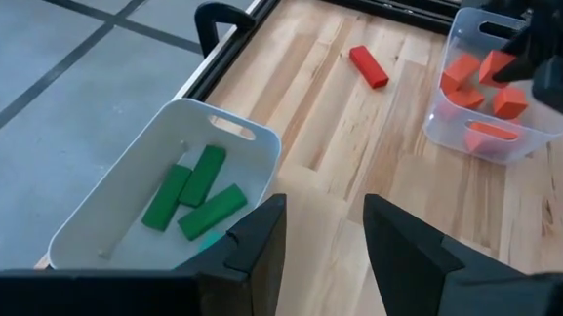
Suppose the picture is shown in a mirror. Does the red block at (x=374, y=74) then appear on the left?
Yes
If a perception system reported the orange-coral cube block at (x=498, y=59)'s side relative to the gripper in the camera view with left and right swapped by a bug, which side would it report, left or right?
Left
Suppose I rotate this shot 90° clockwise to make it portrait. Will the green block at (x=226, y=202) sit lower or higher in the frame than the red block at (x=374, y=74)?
Higher
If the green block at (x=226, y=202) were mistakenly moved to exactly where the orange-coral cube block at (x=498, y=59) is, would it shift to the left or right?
Right
